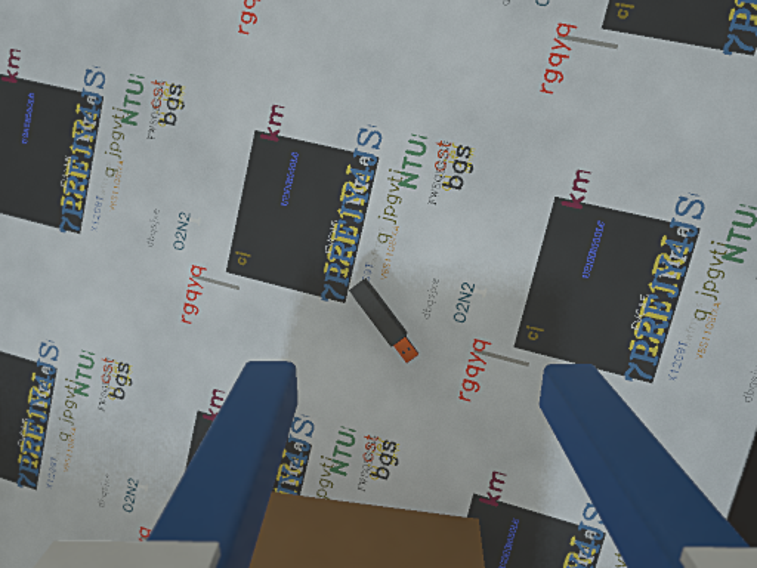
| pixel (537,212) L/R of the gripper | Right. |
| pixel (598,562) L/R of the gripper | Right. |
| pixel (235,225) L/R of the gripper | Left. |
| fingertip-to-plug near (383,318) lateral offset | 1 centimetre to the left. |
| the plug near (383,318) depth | 25 centimetres. |
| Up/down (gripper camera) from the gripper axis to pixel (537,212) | Up. |
